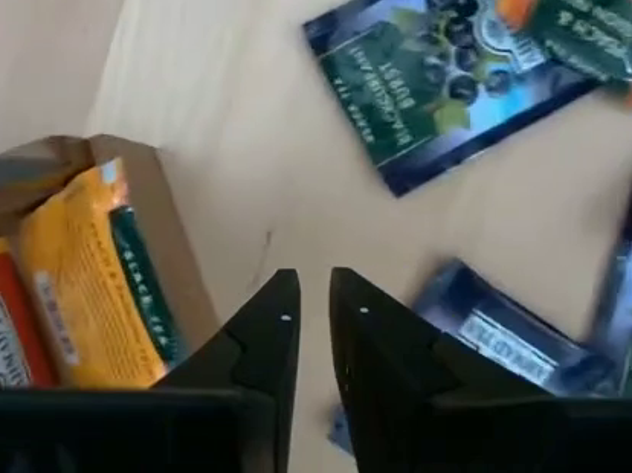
how much to nudge the hand left or right for the box @ [141, 215]
1. 1.6 inches to the left 2. 1.6 inches to the right
1
Report the distance the box @ [141, 215] lies ahead of the fingertips along the gripper's heading.
1. 1.1 inches 2. 0.2 inches 3. 0.5 inches
1
